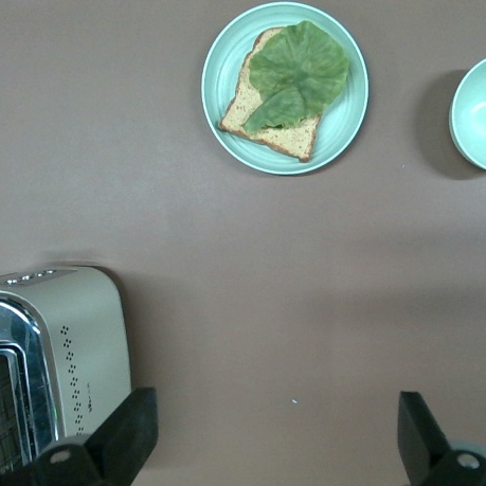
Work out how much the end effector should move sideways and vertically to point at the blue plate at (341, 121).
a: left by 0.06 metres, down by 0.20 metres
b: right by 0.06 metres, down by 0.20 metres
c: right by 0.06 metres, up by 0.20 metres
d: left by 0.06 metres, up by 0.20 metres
c
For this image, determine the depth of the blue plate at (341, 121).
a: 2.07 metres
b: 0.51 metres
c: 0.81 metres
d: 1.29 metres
b
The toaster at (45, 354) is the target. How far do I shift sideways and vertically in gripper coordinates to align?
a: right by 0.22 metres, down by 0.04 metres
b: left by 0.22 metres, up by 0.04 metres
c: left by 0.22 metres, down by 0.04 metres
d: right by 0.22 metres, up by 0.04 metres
c
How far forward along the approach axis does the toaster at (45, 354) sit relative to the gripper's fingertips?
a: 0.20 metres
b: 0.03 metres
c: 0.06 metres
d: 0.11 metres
a
